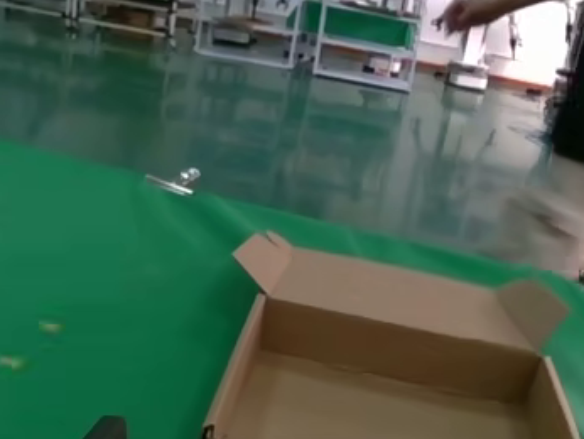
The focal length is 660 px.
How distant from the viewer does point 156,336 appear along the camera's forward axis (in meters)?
0.560

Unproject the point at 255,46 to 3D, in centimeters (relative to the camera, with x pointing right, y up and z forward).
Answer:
(-28.9, 138.4, 523.1)

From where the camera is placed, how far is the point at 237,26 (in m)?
5.166

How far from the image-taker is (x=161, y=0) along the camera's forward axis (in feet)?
16.393

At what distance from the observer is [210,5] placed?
16.900 ft

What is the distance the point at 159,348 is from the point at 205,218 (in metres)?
0.265

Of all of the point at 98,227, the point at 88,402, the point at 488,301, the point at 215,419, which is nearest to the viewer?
the point at 215,419

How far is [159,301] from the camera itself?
611 mm

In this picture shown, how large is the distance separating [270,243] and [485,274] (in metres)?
0.280

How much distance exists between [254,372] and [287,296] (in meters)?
0.066

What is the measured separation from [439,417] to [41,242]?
1.357 feet

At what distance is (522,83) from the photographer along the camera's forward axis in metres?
5.409

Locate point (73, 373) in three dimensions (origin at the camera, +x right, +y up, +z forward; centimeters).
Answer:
(-15.7, -11.1, 49.9)

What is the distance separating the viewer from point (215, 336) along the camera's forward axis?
57.4 cm

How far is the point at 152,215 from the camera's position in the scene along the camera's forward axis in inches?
30.57

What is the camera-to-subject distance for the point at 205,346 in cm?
55.9

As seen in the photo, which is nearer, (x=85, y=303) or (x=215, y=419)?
(x=215, y=419)

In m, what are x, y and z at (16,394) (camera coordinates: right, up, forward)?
(-0.187, -0.118, 0.472)

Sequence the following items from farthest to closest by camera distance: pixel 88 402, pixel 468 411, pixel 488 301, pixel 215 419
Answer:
pixel 488 301, pixel 468 411, pixel 88 402, pixel 215 419

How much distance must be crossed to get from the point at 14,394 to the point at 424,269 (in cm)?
45.2

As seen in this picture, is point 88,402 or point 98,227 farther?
point 98,227

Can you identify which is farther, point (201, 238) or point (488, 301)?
point (201, 238)
